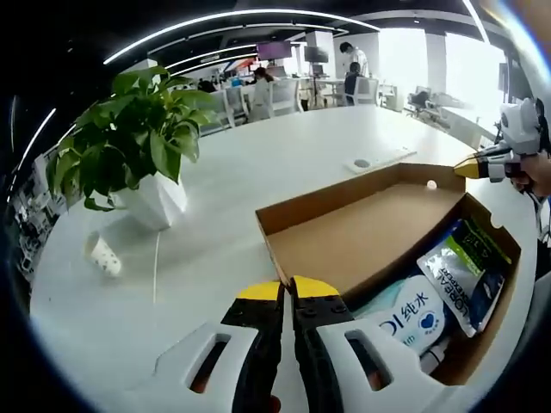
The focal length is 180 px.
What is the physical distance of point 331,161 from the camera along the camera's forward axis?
17.76 inches

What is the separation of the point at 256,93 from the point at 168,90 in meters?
2.15

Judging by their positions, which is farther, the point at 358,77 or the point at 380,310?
the point at 358,77

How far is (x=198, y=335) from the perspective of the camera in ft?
0.16

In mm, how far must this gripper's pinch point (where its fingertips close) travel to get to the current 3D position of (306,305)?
50

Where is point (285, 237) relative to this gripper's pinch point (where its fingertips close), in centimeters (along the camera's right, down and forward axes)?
(0.5, -0.2, 11.3)

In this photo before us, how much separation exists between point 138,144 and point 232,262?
0.759 feet

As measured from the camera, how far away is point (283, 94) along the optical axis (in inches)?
77.68

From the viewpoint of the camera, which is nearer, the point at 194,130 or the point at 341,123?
the point at 194,130

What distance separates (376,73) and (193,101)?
17.476 feet

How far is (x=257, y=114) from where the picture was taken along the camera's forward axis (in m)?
2.28

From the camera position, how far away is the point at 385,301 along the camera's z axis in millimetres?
131

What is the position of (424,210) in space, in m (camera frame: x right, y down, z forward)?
(0.193, 0.014, 0.196)

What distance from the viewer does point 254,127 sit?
756mm

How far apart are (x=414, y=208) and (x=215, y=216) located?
343 mm

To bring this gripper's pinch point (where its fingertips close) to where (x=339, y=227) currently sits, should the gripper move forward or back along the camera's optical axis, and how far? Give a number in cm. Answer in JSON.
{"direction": "forward", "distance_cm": 9.9}

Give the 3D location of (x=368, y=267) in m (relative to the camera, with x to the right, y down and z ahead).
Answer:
(0.081, 0.064, 0.152)

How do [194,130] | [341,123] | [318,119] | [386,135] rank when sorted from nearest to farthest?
[194,130], [386,135], [341,123], [318,119]

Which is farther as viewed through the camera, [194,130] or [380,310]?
[194,130]

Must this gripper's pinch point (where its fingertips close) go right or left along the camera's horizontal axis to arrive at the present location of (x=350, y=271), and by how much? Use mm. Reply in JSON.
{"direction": "right", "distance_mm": 66}

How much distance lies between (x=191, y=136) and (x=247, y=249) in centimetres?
21.5

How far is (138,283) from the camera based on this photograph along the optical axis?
0.22 meters

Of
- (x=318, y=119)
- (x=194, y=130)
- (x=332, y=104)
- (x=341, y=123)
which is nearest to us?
(x=194, y=130)

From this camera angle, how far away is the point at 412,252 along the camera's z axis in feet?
0.49

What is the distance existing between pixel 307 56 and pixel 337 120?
118.75 inches

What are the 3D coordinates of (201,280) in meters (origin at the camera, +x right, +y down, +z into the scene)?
(-0.122, 0.118, 0.233)

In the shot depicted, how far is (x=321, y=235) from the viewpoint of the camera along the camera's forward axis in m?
0.22
